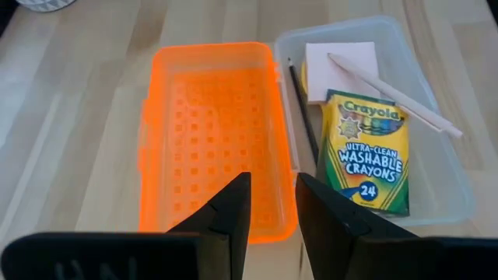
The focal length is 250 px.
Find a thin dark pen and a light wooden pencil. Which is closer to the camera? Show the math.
Thin dark pen: at (304, 116), depth ≈ 27.2 cm
Light wooden pencil: at (397, 98), depth ≈ 23.1 cm
Compare the depths: 23.1 < 27.2
Closer: light wooden pencil
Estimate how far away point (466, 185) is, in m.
0.231
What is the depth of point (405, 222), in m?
0.211
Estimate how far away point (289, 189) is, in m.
0.239
